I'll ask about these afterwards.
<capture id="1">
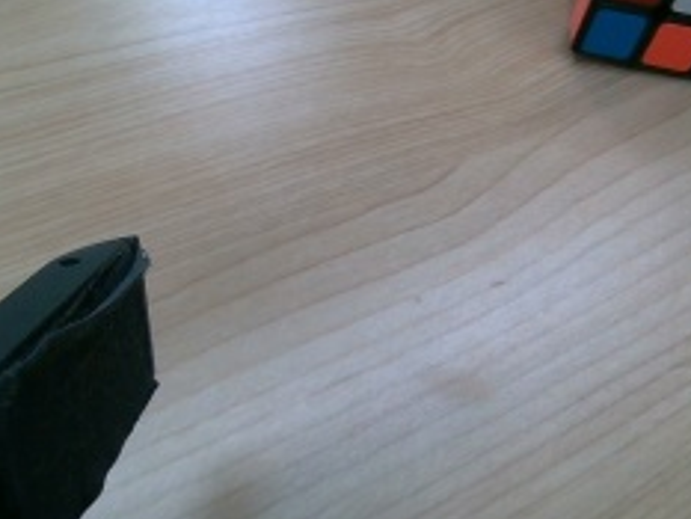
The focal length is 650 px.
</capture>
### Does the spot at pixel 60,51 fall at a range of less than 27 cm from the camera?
yes

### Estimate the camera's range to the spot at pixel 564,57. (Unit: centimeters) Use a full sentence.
As far as I can tell, the spot at pixel 564,57 is 19.4 cm from the camera.

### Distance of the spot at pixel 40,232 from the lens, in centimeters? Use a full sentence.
Looking through the camera, the spot at pixel 40,232 is about 15.9 cm away.

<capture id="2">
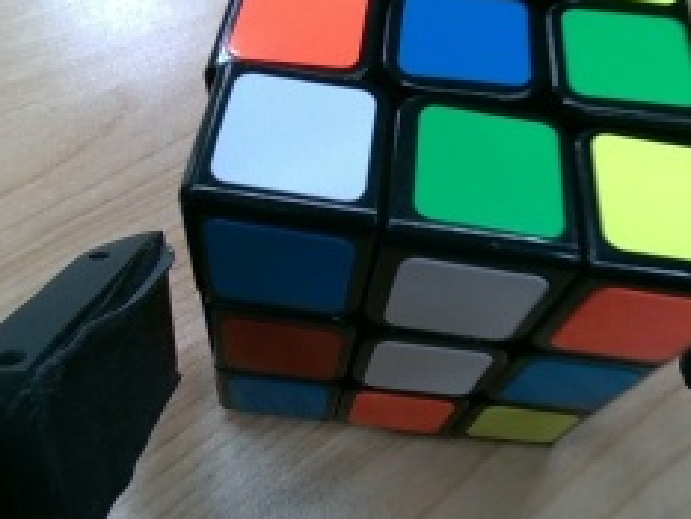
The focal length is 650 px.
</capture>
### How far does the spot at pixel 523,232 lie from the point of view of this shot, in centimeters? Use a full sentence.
From the viewpoint of this photo, the spot at pixel 523,232 is 5.4 cm away.

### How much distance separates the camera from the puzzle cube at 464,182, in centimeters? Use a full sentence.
The distance from the camera to the puzzle cube at 464,182 comes out to 5.6 cm.

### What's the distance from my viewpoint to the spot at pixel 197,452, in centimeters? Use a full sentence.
From the lens, the spot at pixel 197,452 is about 10.4 cm away.

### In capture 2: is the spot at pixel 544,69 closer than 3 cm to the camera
no

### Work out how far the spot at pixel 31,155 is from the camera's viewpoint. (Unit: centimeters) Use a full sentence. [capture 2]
The estimated depth of the spot at pixel 31,155 from the camera is 13.2 cm.

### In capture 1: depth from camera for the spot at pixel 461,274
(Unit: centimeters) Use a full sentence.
Measured from the camera, the spot at pixel 461,274 is 15.3 cm away.

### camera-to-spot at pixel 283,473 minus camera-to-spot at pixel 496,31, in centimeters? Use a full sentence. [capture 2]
From the viewpoint, the spot at pixel 283,473 is farther than the spot at pixel 496,31 by approximately 3.7 cm.

